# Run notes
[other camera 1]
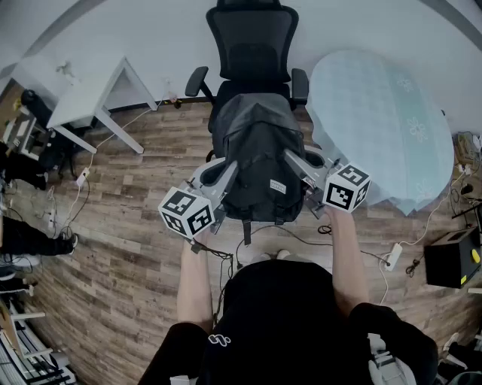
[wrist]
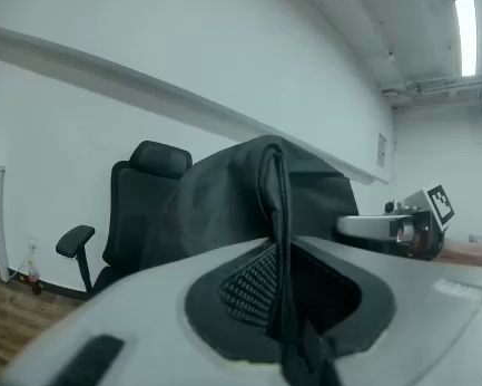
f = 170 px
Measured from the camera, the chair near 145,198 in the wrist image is 98.0 cm away.
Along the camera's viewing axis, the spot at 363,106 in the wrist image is 173.9 cm out.
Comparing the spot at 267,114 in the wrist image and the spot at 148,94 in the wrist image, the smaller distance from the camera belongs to the spot at 148,94 in the wrist image.
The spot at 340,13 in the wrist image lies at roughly 104.3 cm from the camera.
